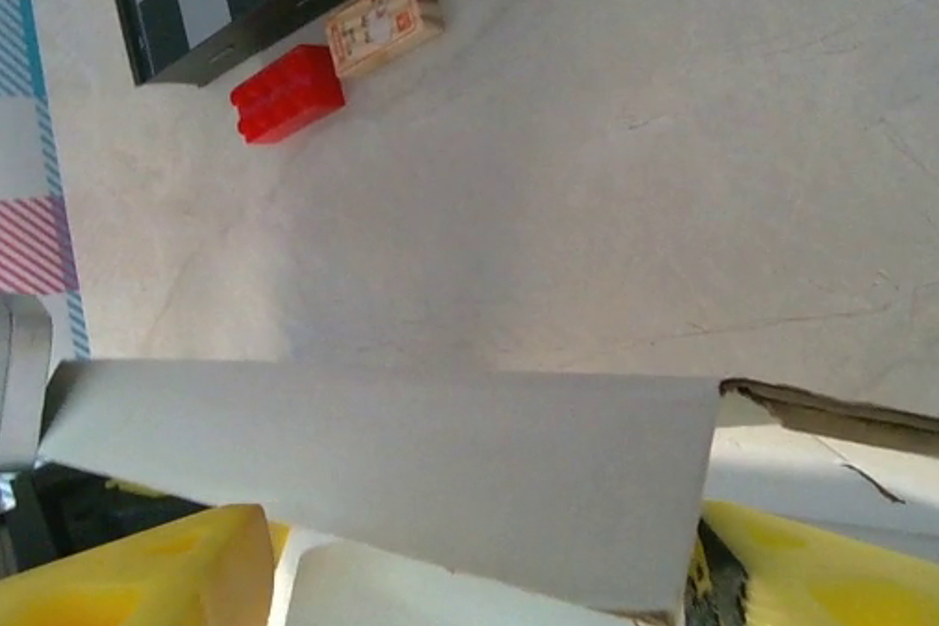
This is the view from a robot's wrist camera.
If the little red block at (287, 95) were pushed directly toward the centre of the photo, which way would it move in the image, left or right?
right
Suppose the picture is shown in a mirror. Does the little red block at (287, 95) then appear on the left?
no
